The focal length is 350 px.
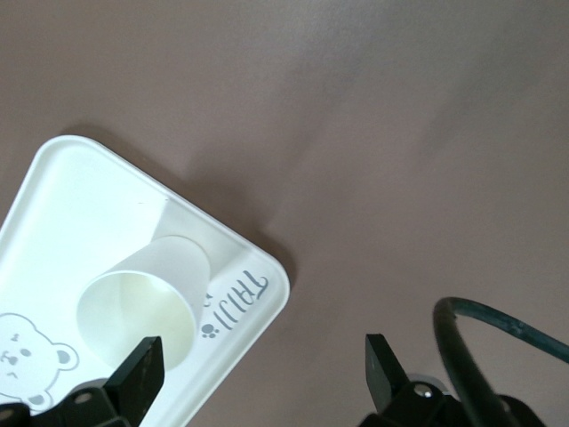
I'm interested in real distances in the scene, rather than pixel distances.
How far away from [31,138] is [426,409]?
0.30 metres

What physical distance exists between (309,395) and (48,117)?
32.5 cm

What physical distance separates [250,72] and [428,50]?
12.3cm

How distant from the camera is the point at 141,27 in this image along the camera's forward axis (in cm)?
23.3

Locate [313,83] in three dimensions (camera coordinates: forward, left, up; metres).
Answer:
(0.242, -0.019, 0.093)

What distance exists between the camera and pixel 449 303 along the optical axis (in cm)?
14.0

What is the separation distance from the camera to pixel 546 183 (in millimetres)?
261

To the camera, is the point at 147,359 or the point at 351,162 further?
the point at 351,162

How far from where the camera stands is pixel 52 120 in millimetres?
254

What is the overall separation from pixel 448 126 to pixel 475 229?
86mm

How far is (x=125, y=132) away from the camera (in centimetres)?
25.6

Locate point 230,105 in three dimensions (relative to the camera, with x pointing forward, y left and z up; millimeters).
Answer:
(248, 40, 79)

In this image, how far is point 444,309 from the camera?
5.10 inches

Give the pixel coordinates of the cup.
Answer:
(143, 307)

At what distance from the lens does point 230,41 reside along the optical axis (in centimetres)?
23.5

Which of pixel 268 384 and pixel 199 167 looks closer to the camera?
pixel 199 167

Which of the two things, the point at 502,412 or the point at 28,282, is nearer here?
the point at 502,412

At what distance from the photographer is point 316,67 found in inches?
9.40
